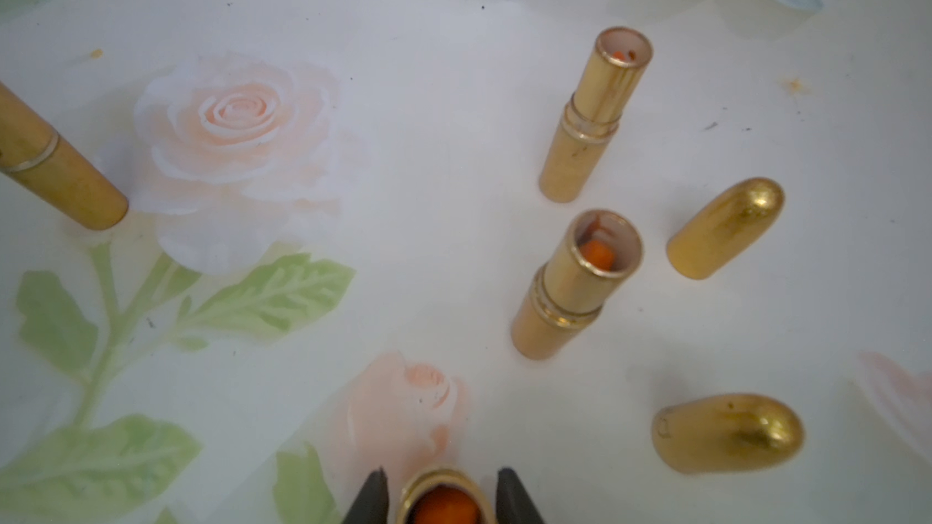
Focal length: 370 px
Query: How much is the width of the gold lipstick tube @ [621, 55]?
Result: 0.018 meters
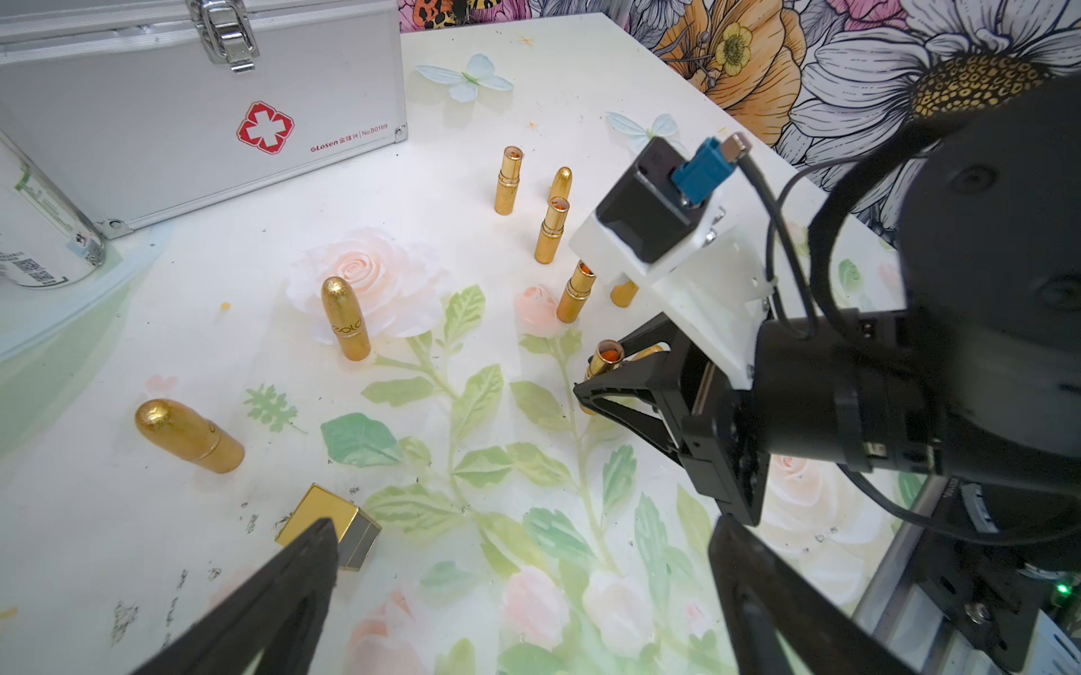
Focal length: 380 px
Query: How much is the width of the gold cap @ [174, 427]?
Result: 0.021 meters
